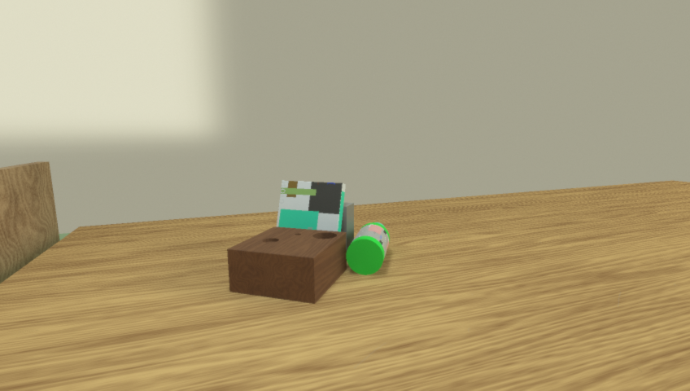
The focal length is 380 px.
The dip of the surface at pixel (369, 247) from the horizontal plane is 90 deg.
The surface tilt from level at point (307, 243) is 0 deg.
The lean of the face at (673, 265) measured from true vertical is 90 deg.
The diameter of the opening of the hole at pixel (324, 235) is 32 mm.
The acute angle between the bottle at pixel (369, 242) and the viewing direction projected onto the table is 12 deg.
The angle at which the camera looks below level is 9 deg.
